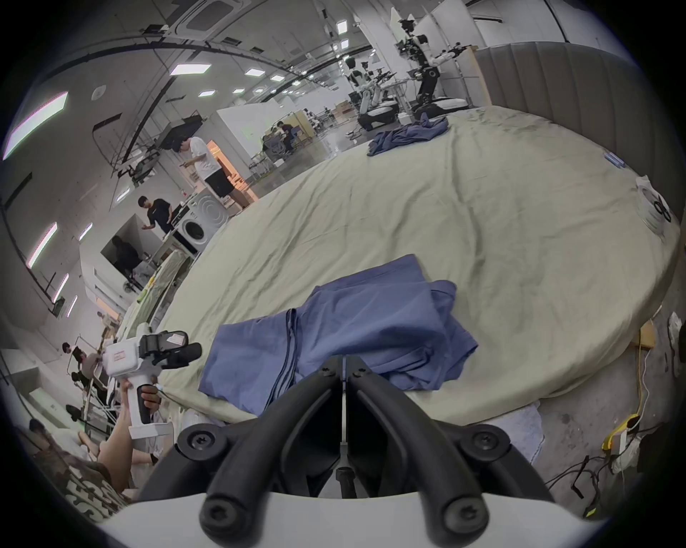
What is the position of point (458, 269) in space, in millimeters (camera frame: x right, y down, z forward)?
(153, -7, 241)

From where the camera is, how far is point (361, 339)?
204mm

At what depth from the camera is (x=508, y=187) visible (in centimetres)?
27.9

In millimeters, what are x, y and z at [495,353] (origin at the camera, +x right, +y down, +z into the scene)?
(155, 80, 157)

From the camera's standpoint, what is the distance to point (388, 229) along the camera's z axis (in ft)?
1.179

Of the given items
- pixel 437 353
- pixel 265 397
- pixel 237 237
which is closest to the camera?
pixel 437 353

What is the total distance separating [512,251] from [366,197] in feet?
1.180

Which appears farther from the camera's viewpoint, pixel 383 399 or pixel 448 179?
pixel 448 179

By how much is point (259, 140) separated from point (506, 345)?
8489 millimetres

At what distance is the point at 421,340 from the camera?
0.180 m

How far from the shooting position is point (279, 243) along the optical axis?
0.543 metres

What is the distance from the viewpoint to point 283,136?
18.368 feet

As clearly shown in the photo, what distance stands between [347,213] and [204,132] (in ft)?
27.540

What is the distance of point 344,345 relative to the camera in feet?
0.692

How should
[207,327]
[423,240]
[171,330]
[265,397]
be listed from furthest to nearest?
1. [171,330]
2. [207,327]
3. [423,240]
4. [265,397]

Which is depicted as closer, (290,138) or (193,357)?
(193,357)

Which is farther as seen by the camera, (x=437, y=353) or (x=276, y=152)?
(x=276, y=152)

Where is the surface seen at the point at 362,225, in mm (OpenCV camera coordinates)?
(42, -101, 409)

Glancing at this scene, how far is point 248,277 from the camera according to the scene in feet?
1.650

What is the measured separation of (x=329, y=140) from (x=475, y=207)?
18.638ft

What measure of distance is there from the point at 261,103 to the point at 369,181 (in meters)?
8.076

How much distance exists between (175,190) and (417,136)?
866.1 cm

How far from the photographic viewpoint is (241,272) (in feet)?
1.788
